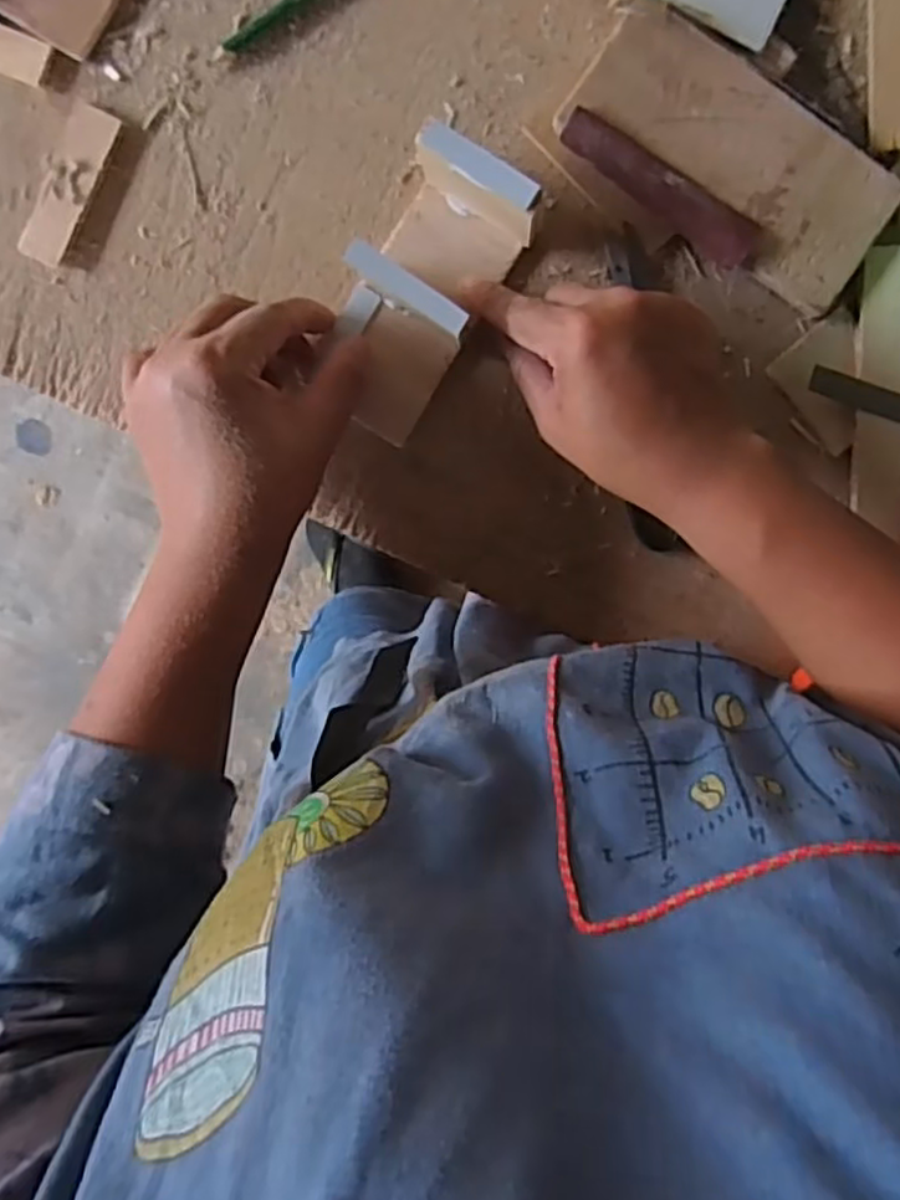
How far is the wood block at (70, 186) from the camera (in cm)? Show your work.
Opposite edges: (101, 108), (38, 264)
Physical size ~ 7.8 cm
Size in the image = sqrt((101 - 38)**2 + (264 - 108)**2) = 168 px
Focal length ~ 830 px
Distance = focal length * physical size / size in the image = 830 * 7.8 / 168 = 38.5 cm
